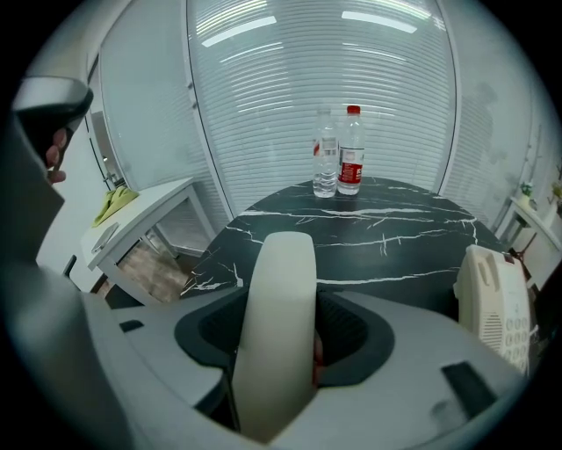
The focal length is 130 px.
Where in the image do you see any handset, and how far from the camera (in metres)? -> x=278, y=324, 0.084 m
